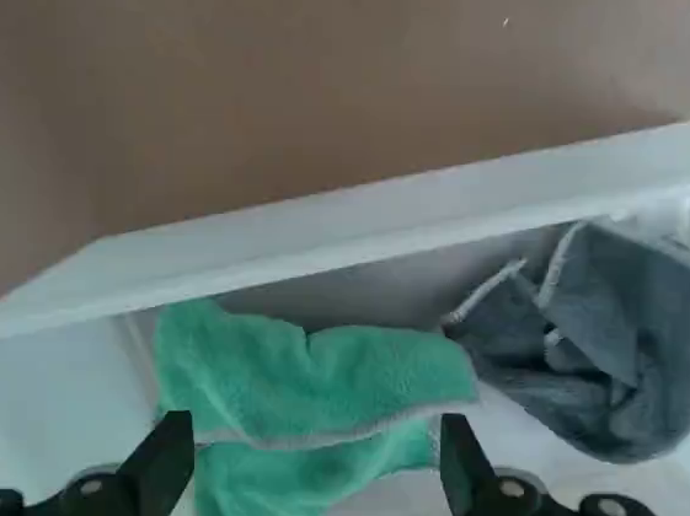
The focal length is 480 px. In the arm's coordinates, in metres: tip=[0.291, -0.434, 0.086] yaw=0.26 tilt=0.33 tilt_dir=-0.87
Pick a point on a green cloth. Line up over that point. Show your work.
Green cloth: at (308, 417)
Going straight down, the gripper lands at: (303, 300)
Offset right in the image: about -0.003 m
Offset up in the image: about -0.025 m
Image right, in the arm's axes = (cos(yaw), sin(yaw)) = (cos(0.26), sin(0.26)) = (0.966, 0.257)
Image up, in the arm's axes = (-sin(yaw), cos(yaw)) = (-0.257, 0.966)
Move = offset right * image right + offset up * image up = -0.003 * (0.966, 0.257) + (-0.025) * (-0.257, 0.966) = (0.004, -0.025) m
New position = tip + move = (0.291, -0.434) + (0.004, -0.025) = (0.295, -0.459) m
Distance to move = sqrt(0.004^2 + (-0.025)^2) = 0.025 m
Lined up already (within 0.02 m)? 0.025 >= 0.02, so no
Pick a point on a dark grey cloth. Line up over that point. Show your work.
Dark grey cloth: at (616, 351)
Going straight down, the gripper lands at: (303, 300)
Offset right in the image: about 0.152 m
Offset up in the image: about -0.025 m
Image right, in the arm's axes = (cos(yaw), sin(yaw)) = (cos(0.26), sin(0.26)) = (0.966, 0.257)
Image up, in the arm's axes = (-sin(yaw), cos(yaw)) = (-0.257, 0.966)
Move = offset right * image right + offset up * image up = 0.152 * (0.966, 0.257) + (-0.025) * (-0.257, 0.966) = (0.153, 0.015) m
New position = tip + move = (0.291, -0.434) + (0.153, 0.015) = (0.444, -0.419) m
Distance to move = sqrt(0.153^2 + 0.015^2) = 0.154 m
Lined up already (within 0.02 m)? 0.154 >= 0.02, so no
